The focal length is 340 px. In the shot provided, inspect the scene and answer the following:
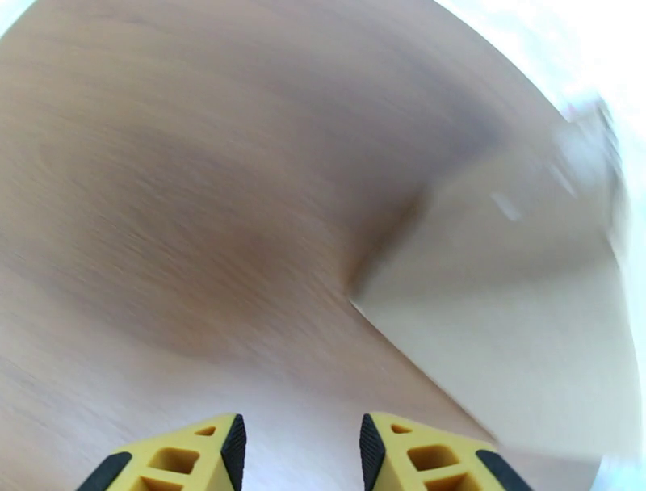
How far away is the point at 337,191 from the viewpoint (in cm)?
22.6

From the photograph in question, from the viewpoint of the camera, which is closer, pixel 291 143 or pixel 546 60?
pixel 291 143

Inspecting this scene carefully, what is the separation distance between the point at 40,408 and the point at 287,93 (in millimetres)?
272

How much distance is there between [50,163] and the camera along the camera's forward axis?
164 millimetres

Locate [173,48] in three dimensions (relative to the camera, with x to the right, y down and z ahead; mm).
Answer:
(-99, -154, 203)

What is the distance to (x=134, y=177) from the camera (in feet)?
0.602

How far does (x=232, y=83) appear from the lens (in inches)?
8.42

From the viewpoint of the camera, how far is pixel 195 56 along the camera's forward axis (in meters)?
0.208

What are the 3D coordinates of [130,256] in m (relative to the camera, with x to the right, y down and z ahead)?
(-0.100, 0.001, 0.176)

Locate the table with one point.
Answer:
[162, 201]

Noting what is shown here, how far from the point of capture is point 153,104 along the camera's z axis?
0.193m

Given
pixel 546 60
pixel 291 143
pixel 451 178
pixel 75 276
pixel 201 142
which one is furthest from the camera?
pixel 546 60

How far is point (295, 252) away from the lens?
0.689ft

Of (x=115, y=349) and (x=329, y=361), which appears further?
(x=329, y=361)

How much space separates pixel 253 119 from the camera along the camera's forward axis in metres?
0.215

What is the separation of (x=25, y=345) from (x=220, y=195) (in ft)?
0.523

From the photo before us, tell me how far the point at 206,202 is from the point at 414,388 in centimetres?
18.9

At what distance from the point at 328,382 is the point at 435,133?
22.1cm
